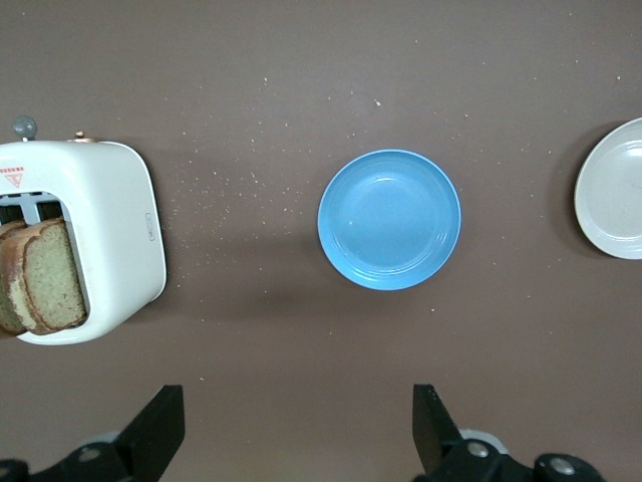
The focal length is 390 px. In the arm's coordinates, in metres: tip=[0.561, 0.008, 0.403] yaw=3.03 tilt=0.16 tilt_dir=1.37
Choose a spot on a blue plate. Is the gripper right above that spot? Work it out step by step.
Blue plate: at (388, 221)
Where the gripper would land: (320, 222)
Offset right in the image ≈ 0.097 m
Offset up in the image ≈ -0.003 m
Image right, in the arm's axes = (cos(yaw), sin(yaw)) = (cos(3.03), sin(3.03)) = (-0.994, 0.111)
Image up, in the arm's axes = (-sin(yaw), cos(yaw)) = (-0.111, -0.994)
Move = offset right · image right + offset up · image up = 0.097 · (-0.994, 0.111) + (-0.003) · (-0.111, -0.994) = (-0.096, 0.014) m
New position = tip + move = (0.561, 0.008) + (-0.096, 0.014) = (0.465, 0.022) m
Length of the move = √((-0.096)² + 0.014²) = 0.097 m
Lined up (within 0.02 m)? 0.097 ≥ 0.02, so no
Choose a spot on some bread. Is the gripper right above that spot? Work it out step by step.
Bread: at (38, 271)
Where the gripper would land: (320, 222)
Offset right in the image ≈ -0.263 m
Offset up in the image ≈ -0.007 m
Image right, in the arm's axes = (cos(yaw), sin(yaw)) = (cos(3.03), sin(3.03)) = (-0.994, 0.111)
Image up, in the arm's axes = (-sin(yaw), cos(yaw)) = (-0.111, -0.994)
Move = offset right · image right + offset up · image up = -0.263 · (-0.994, 0.111) + (-0.007) · (-0.111, -0.994) = (0.262, -0.022) m
New position = tip + move = (0.561, 0.008) + (0.262, -0.022) = (0.823, -0.014) m
Length of the move = √(0.262² + (-0.022)²) = 0.263 m
Lined up (within 0.02 m)? 0.263 ≥ 0.02, so no
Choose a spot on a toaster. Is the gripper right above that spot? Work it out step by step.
Toaster: at (92, 183)
Where the gripper would land: (320, 222)
Offset right in the image ≈ -0.237 m
Offset up in the image ≈ 0.069 m
Image right, in the arm's axes = (cos(yaw), sin(yaw)) = (cos(3.03), sin(3.03)) = (-0.994, 0.111)
Image up, in the arm's axes = (-sin(yaw), cos(yaw)) = (-0.111, -0.994)
Move = offset right · image right + offset up · image up = -0.237 · (-0.994, 0.111) + 0.069 · (-0.111, -0.994) = (0.228, -0.095) m
New position = tip + move = (0.561, 0.008) + (0.228, -0.095) = (0.789, -0.087) m
Length of the move = √(0.228² + (-0.095)²) = 0.247 m
Lined up (within 0.02 m)? 0.247 ≥ 0.02, so no
